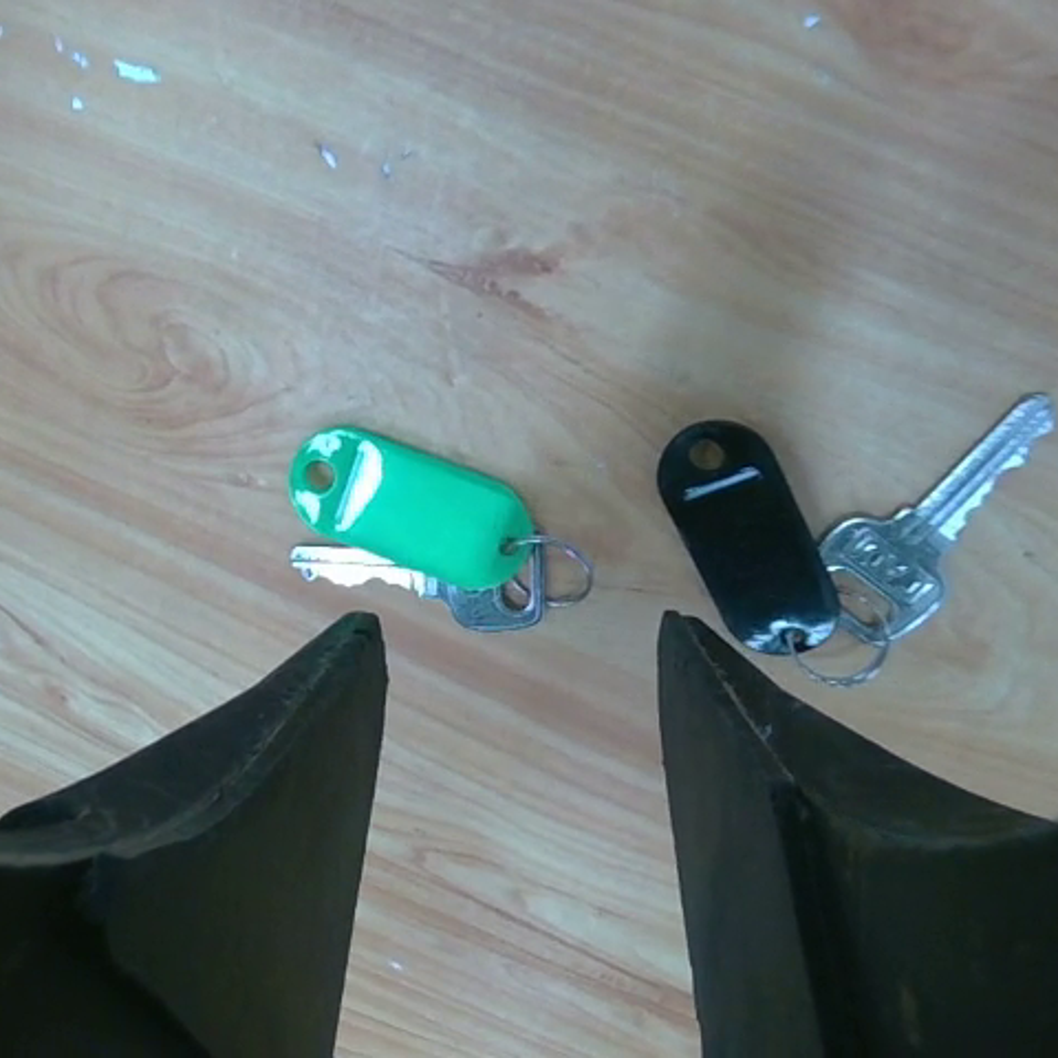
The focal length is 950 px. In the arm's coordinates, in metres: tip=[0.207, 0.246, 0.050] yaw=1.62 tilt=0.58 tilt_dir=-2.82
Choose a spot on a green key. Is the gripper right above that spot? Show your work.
Green key: pixel (384, 497)
Where the gripper would land: (524, 561)
Offset right in the picture ≈ -0.026 m
Offset up in the picture ≈ 0.012 m
Picture right, in the arm's axes = (cos(yaw), sin(yaw)) = (cos(1.62), sin(1.62)) = (-0.049, 0.999)
Picture up, in the arm's axes = (-sin(yaw), cos(yaw)) = (-0.999, -0.049)
Move = offset right · picture right + offset up · picture up = -0.026 · (-0.049, 0.999) + 0.012 · (-0.999, -0.049) = (-0.011, -0.027) m
Goal = tip + move = (0.207, 0.246) + (-0.011, -0.027) = (0.196, 0.219) m
Distance to move = √((-0.011)² + (-0.027)²) = 0.029 m
Lined up (within 0.02 m)? 0.029 ≥ 0.02, so no
